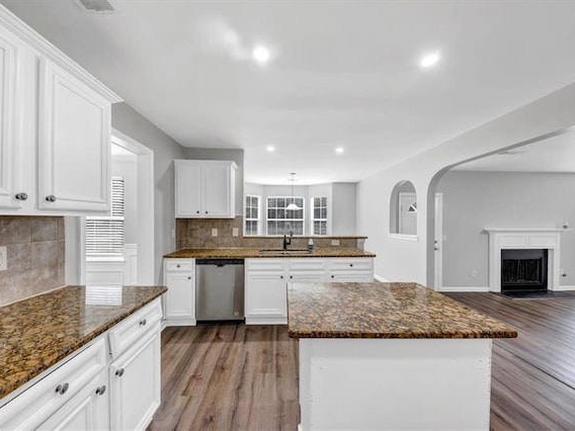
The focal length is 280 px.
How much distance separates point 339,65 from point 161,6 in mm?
1137

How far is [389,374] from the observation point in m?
1.34

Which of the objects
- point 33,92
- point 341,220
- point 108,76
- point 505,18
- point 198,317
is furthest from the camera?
point 341,220

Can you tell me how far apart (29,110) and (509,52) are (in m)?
2.68

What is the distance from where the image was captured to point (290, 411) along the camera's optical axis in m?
2.01

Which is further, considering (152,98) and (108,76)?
(152,98)

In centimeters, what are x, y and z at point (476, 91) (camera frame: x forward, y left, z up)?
(237, -158, 104)

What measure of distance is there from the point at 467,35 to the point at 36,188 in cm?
240

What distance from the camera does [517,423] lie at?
6.42 ft

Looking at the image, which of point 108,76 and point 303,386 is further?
point 108,76

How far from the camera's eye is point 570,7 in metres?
1.44

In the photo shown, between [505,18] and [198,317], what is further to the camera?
[198,317]

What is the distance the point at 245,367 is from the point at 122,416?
4.20ft

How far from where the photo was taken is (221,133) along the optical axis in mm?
3551

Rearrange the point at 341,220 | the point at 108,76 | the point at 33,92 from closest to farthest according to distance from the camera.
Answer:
the point at 33,92 < the point at 108,76 < the point at 341,220

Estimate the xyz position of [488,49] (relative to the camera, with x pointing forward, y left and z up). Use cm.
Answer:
(178, -126, 105)

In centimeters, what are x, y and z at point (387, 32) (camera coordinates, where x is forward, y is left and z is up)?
(163, -57, 105)

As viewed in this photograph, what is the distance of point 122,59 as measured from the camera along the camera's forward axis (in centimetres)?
191

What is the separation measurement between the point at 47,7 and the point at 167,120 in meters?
1.70

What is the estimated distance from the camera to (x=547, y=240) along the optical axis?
567 centimetres

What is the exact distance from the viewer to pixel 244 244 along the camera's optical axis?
428cm

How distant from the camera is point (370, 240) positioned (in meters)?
7.01

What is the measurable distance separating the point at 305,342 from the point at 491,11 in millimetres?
1950
